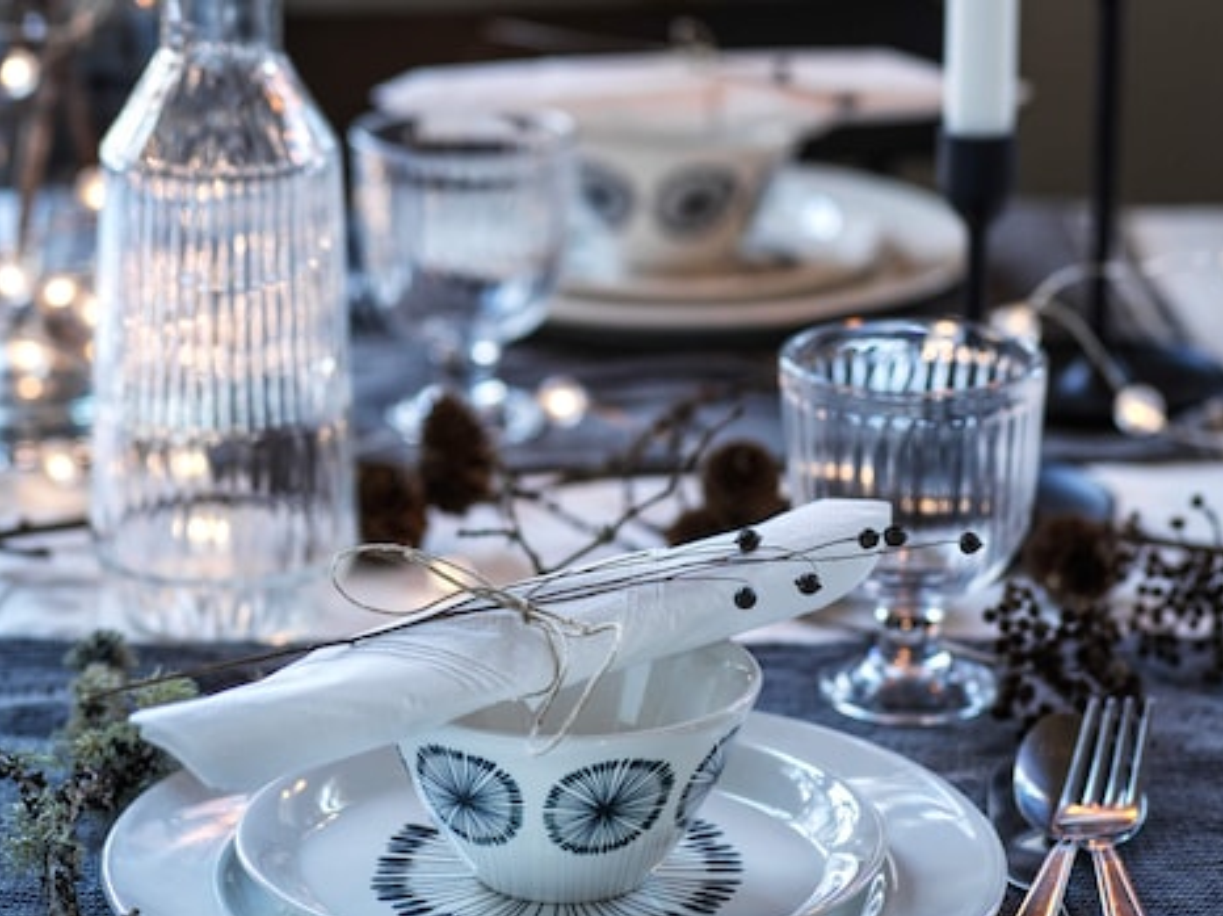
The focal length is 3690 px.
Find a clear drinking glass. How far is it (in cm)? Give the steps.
Position in the image: (932, 478)
Edges: (912, 321), (927, 720)
Apparent span = sqrt((927 - 912)^2 + (720 - 321)^2) = 399 px
Actual span: about 14.3 cm
Distance from the camera = focal length * actual span / apparent span = 3690 * 14.3 / 399 = 132.2 cm
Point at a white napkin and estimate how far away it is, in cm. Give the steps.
Position in the image: (518, 646)
Edges: (161, 746), (885, 526)
Apparent span = sqrt((885 - 161)^2 + (746 - 526)^2) = 757 px
Actual span: about 21.7 cm
Distance from the camera = focal length * actual span / apparent span = 3690 * 21.7 / 757 = 105.8 cm
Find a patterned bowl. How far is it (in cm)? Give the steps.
Position in the image: (586, 775)
Edges: (447, 838), (759, 688)
Apparent span = sqrt((759 - 447)^2 + (838 - 688)^2) = 346 px
Actual span: about 10.0 cm
Distance from the camera = focal length * actual span / apparent span = 3690 * 10.0 / 346 = 106.6 cm
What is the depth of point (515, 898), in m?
1.082
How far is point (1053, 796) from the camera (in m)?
1.196
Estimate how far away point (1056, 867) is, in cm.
113.8
